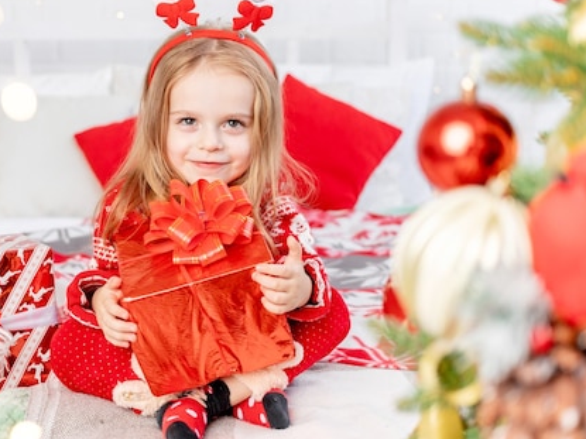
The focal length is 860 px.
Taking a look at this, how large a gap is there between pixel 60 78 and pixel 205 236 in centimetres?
141

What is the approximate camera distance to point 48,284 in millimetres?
1213

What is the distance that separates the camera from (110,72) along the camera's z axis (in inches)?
93.8

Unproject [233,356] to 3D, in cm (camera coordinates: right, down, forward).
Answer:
(-8, 17, 110)

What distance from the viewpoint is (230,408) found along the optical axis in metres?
1.12

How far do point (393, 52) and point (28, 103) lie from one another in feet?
3.51

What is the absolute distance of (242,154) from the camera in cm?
126

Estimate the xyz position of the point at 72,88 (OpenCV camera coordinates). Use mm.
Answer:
(-599, -357, 2316)

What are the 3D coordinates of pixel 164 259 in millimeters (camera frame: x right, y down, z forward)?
(-171, 52, 1139)

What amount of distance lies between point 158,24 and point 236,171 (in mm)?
1386

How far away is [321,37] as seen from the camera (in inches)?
98.5

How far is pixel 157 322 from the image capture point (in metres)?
1.10

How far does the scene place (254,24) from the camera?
1.34 metres

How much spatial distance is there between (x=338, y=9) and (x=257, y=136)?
4.87ft

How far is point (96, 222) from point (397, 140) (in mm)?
1111

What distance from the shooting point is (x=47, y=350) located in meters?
1.23

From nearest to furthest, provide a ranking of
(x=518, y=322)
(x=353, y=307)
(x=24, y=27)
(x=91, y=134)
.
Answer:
1. (x=518, y=322)
2. (x=353, y=307)
3. (x=91, y=134)
4. (x=24, y=27)

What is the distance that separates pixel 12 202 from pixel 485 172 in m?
1.81

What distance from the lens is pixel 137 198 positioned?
4.24 feet

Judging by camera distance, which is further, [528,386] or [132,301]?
[132,301]

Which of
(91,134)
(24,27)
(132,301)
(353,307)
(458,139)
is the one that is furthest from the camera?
(24,27)

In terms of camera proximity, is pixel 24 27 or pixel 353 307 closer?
pixel 353 307
